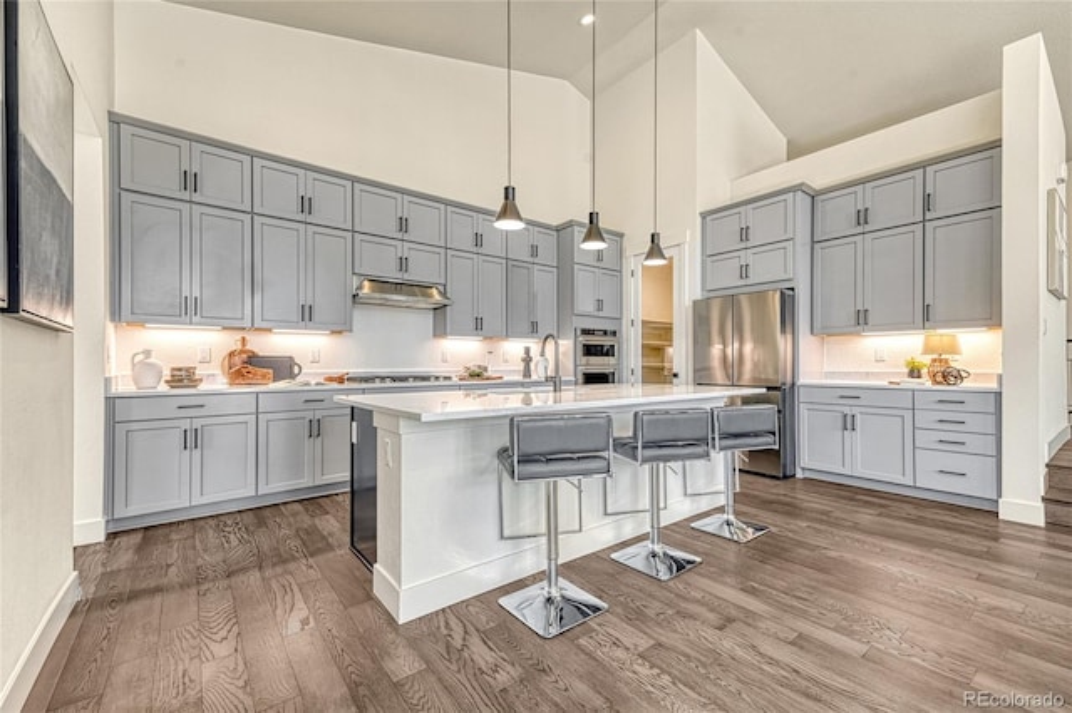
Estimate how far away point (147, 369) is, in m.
3.432
